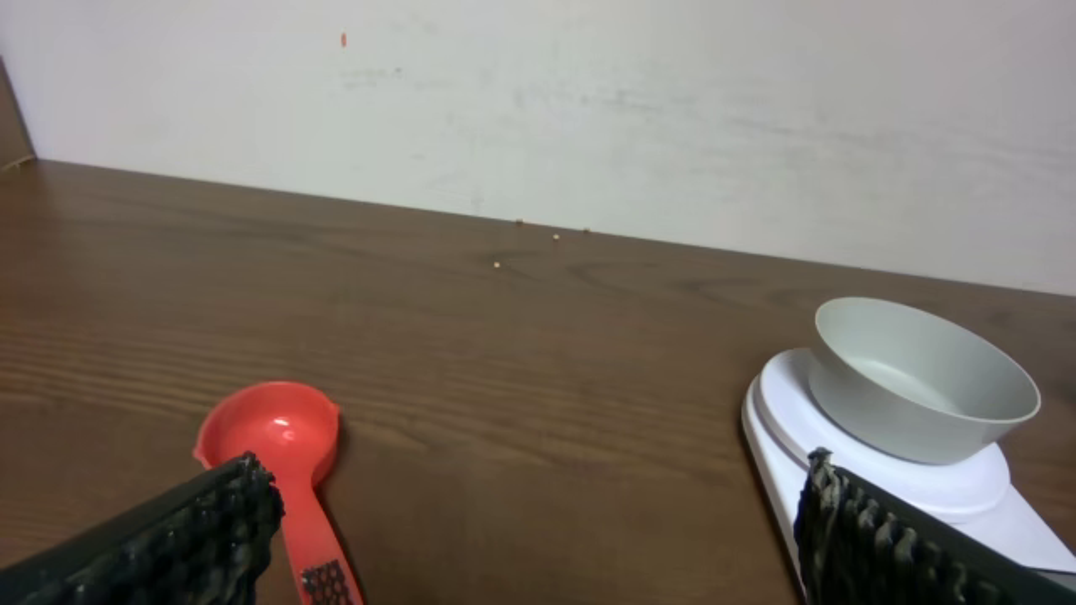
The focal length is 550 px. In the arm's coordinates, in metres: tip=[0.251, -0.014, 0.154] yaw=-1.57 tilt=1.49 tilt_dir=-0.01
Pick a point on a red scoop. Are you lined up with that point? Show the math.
Red scoop: at (274, 420)
Where the gripper would land if it went straight down: below the picture
Gap right in the picture ≈ -0.127 m
Gap up in the picture ≈ 0.158 m
Picture right, in the arm's axes = (cos(yaw), sin(yaw)) = (cos(-1.57), sin(-1.57)) = (0.001, -1.000)
Picture up, in the arm's axes = (-sin(yaw), cos(yaw)) = (1.000, 0.001)
Move = gap right × picture right + gap up × picture up = -0.127 × (0.001, -1.000) + 0.158 × (1.000, 0.001) = (0.158, 0.127) m
Target = tip + move = (0.251, -0.014) + (0.158, 0.127) = (0.409, 0.113) m
Distance to move = √(0.158² + 0.127²) = 0.203 m
Lined up (within 0.02 m)? 0.203 ≥ 0.02, so no
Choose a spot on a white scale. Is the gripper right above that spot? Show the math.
White scale: at (965, 493)
Where the gripper would land if it went straight down: below the picture
Gap right in the picture ≈ 0.242 m
Gap up in the picture ≈ 0.130 m
Picture right, in the arm's axes = (cos(yaw), sin(yaw)) = (cos(-1.57), sin(-1.57)) = (0.001, -1.000)
Picture up, in the arm's axes = (-sin(yaw), cos(yaw)) = (1.000, 0.001)
Move = gap right × picture right + gap up × picture up = 0.242 × (0.001, -1.000) + 0.130 × (1.000, 0.001) = (0.130, -0.242) m
Target = tip + move = (0.251, -0.014) + (0.130, -0.242) = (0.381, -0.256) m
Distance to move = √(0.130² + (-0.242)²) = 0.275 m
Lined up (within 0.02 m)? 0.275 ≥ 0.02, so no
